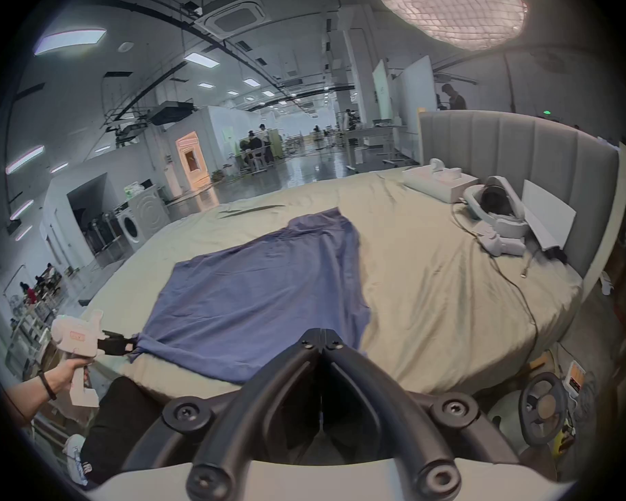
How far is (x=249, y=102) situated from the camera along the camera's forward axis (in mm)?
5676

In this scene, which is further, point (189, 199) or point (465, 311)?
point (189, 199)

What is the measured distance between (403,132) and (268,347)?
14.329ft

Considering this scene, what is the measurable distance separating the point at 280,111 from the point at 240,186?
3.788m

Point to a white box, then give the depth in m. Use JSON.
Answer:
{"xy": [438, 185], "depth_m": 0.603}

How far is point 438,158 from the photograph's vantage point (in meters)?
0.825

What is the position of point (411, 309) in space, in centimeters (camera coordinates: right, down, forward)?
(17.1, 10.3, 30.2)

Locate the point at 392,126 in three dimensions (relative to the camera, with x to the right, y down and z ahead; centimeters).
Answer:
(139.8, -220.4, 281.6)

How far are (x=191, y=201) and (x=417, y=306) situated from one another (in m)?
6.041

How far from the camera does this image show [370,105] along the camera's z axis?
4.528 metres

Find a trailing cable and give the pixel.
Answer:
(515, 288)

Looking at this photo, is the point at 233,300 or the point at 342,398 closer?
the point at 342,398

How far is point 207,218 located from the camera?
1.037 metres

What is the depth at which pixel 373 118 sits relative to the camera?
4725 millimetres

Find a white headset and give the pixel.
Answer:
[498,207]

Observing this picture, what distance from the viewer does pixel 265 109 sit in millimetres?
5795

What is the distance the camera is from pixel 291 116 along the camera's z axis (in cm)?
591.3

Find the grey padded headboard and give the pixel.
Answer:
(515, 145)

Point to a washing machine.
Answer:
(132,229)

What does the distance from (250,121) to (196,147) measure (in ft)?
7.574

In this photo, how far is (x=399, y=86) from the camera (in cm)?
262.7

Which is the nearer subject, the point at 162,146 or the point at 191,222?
the point at 191,222
